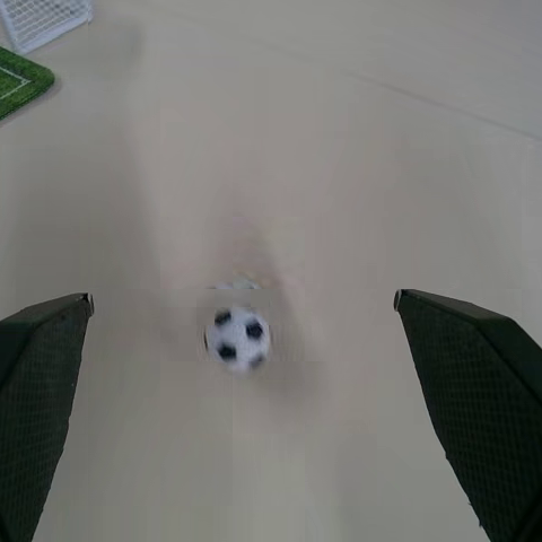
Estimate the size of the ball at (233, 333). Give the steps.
Actual span ~ 2.5 cm
Edges: (214, 318), (266, 359)
Apparent span = sqrt((266 - 214)**2 + (359 - 318)**2) = 66 px
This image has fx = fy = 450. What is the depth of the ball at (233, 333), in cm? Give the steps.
Depth = focal length * actual span / apparent span = 450 * 2.5 / 66 = 17.0 cm
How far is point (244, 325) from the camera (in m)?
0.17
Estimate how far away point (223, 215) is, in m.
0.21
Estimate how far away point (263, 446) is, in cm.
14.1
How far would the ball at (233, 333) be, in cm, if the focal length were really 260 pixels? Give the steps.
Depth = focal length * actual span / apparent span = 260 * 2.5 / 66 = 9.8 cm
